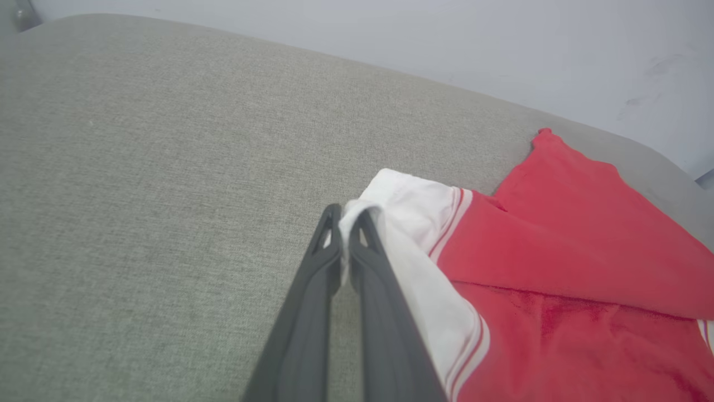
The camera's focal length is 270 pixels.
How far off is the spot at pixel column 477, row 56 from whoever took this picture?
approximately 58.6cm
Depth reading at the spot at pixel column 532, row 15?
approximately 52.8cm
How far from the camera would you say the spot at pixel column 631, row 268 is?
approximately 22.4cm
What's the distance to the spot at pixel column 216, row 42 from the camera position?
approximately 34.4cm
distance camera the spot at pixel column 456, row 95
approximately 39.8cm
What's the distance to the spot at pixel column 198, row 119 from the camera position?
approximately 23.3cm
